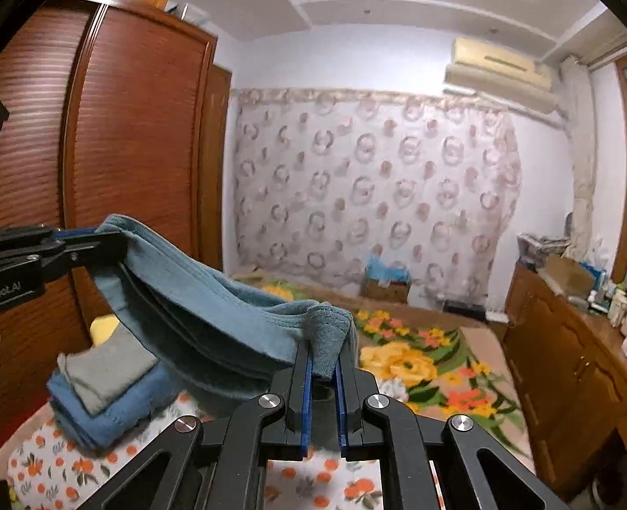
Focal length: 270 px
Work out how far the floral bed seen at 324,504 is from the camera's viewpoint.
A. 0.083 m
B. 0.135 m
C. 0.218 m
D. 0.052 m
C
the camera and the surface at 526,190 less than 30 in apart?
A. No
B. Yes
A
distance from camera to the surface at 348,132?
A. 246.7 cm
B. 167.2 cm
B
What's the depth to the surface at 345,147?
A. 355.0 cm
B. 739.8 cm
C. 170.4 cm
C
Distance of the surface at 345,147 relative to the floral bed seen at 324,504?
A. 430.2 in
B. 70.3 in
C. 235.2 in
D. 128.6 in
B
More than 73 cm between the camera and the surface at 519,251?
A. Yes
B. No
A
